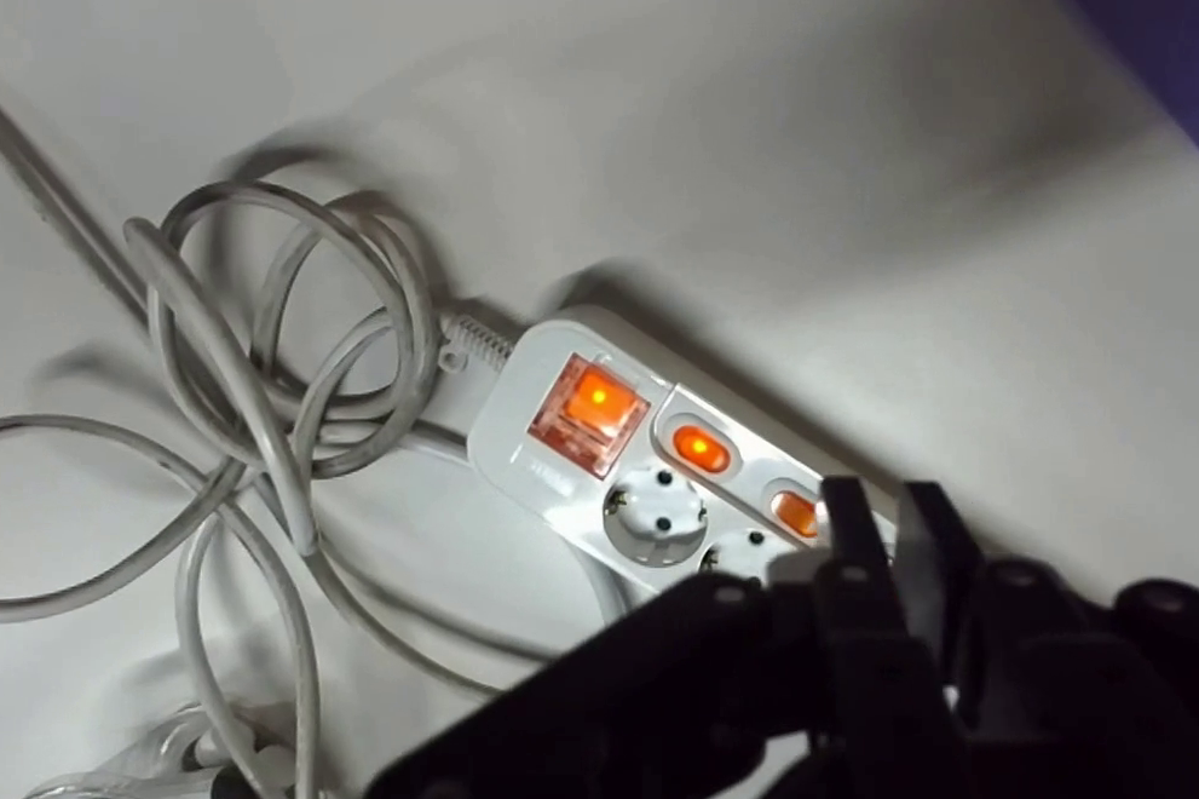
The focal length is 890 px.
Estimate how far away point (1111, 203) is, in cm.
30.9
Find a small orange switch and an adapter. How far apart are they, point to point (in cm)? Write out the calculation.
Small orange switch: pixel (701, 449), depth ~ 31.6 cm
Adapter: pixel (620, 443), depth ~ 31.9 cm
Offset across the image ~ 2.9 cm
Depth offset = 31.9 - 31.6 = 0.3 cm
Straight-line distance = sqrt(offset across the image**2 + depth offset**2) = sqrt(2.9**2 + 0.3**2) = 2.9 cm
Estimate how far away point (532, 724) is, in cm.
9.4
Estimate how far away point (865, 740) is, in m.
0.09
